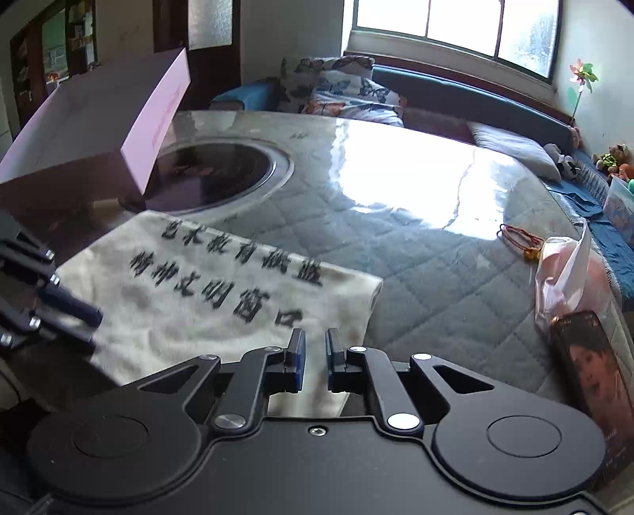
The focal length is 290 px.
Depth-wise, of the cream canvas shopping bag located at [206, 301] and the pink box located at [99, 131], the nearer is the cream canvas shopping bag.
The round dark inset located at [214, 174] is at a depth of 40 cm.
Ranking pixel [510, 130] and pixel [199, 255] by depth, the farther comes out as pixel [510, 130].
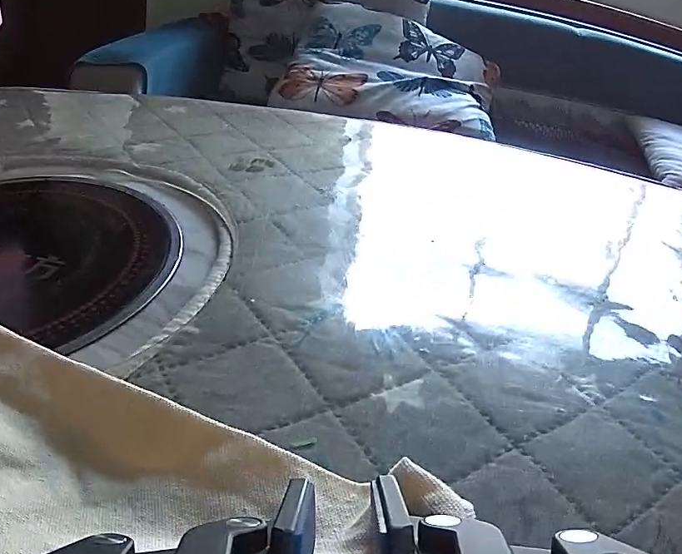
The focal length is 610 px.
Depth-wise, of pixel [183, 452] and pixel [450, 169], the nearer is pixel [183, 452].
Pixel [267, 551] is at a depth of 9 cm.
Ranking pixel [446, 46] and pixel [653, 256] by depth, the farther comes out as pixel [446, 46].
